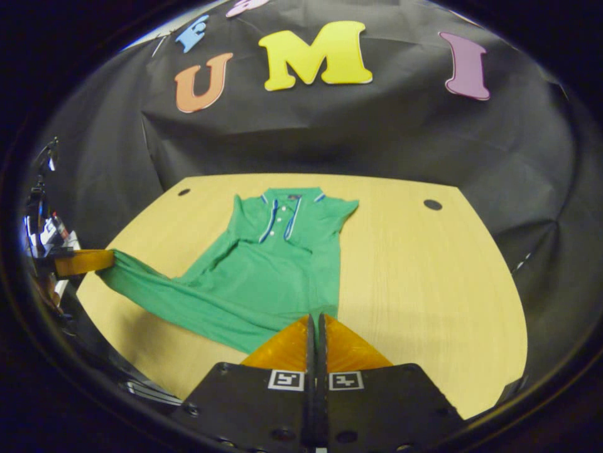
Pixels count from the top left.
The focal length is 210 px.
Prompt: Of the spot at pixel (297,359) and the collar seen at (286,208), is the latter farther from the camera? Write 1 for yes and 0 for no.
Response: 1

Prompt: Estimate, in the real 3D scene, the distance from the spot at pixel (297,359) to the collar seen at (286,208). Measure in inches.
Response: I'd say 16.1 in.

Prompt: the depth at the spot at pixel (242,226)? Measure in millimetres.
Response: Roughly 422 mm.

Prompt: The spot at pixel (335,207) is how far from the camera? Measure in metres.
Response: Around 0.452 m.

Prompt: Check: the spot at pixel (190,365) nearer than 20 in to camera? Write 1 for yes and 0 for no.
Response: 1

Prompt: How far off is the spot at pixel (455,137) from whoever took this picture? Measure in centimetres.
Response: I'd estimate 40.8 cm.

